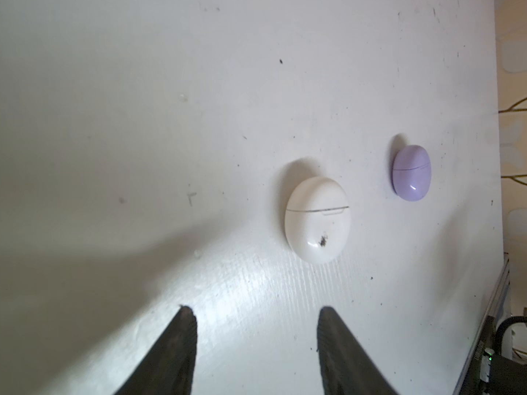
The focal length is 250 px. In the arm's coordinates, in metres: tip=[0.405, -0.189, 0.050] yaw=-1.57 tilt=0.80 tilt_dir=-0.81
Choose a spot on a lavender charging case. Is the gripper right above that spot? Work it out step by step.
Lavender charging case: pixel (410, 166)
Spot straight below the gripper: (213, 292)
Error right in the picture ≈ 0.177 m
Error up in the picture ≈ 0.068 m
Picture right, in the arm's axes = (cos(yaw), sin(yaw)) = (cos(-1.57), sin(-1.57)) = (0.001, -1.000)
Picture up, in the arm's axes = (-sin(yaw), cos(yaw)) = (1.000, 0.001)
Move = error right × picture right + error up × picture up = 0.177 × (0.001, -1.000) + 0.068 × (1.000, 0.001) = (0.068, -0.177) m
New position = tip + move = (0.405, -0.189) + (0.068, -0.177) = (0.473, -0.366) m
Length of the move = √(0.068² + (-0.177)²) = 0.190 m
Lined up (within 0.02 m)? 0.190 ≥ 0.02, so no
